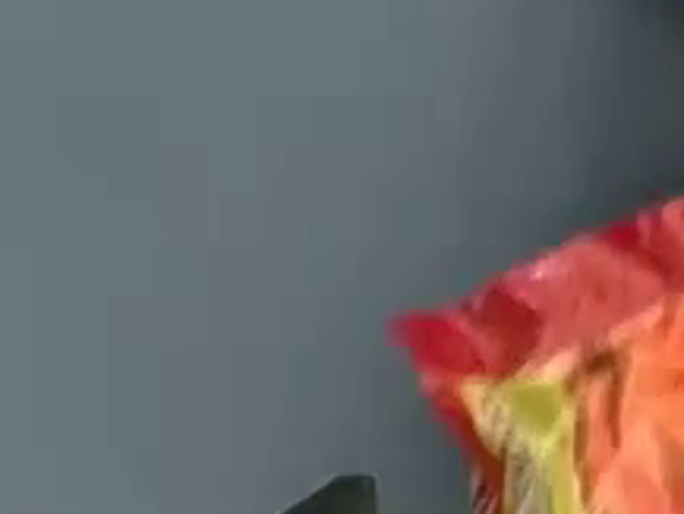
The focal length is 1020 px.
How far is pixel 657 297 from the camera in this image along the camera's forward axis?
130mm

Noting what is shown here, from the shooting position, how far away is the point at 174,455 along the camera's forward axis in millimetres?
162

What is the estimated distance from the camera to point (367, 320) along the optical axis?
15.9 cm

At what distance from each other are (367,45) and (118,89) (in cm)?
3.6

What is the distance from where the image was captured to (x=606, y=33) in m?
0.154

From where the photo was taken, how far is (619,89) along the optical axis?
0.155 meters

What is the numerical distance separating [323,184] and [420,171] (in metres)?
0.015

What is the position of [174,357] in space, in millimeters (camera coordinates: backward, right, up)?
(-161, -24, -16)

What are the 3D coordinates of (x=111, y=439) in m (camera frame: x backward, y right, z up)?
(-0.162, -0.034, -0.028)

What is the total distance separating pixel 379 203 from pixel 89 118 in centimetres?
4.3

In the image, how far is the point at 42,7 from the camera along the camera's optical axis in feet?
0.512

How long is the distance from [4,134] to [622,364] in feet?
0.305

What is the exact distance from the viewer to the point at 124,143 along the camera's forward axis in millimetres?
158

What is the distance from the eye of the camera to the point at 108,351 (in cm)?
16.1

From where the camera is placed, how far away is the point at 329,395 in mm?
161

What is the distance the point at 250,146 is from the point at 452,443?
0.054 meters

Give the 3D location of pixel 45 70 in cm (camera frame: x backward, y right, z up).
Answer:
(-15.7, -4.1, 2.6)
